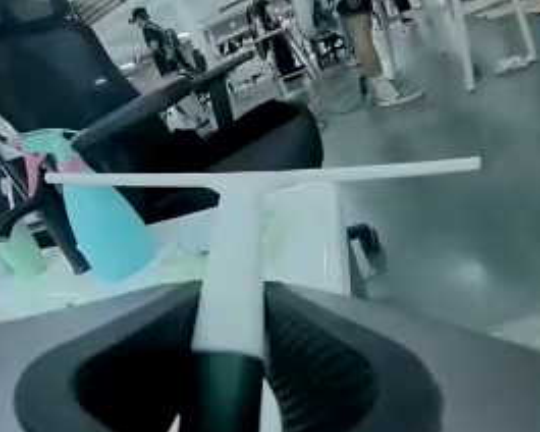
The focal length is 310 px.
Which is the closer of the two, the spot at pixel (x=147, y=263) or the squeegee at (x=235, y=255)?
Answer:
Out of the spot at pixel (x=147, y=263) and the squeegee at (x=235, y=255), closest to the camera is the squeegee at (x=235, y=255).
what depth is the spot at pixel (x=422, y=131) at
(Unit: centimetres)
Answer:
The range from the camera to the spot at pixel (x=422, y=131) is 136.6 cm.
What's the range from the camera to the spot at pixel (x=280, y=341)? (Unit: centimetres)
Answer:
Looking through the camera, the spot at pixel (x=280, y=341) is about 10.1 cm away.
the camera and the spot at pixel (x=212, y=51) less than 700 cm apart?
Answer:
yes
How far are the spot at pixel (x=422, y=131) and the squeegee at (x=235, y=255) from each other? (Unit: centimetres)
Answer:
The vector from the spot at pixel (x=422, y=131) to the squeegee at (x=235, y=255) has a length of 151.1 cm.
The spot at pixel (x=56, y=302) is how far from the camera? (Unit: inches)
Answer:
The distance from the camera to the spot at pixel (x=56, y=302) is 14.0 in.
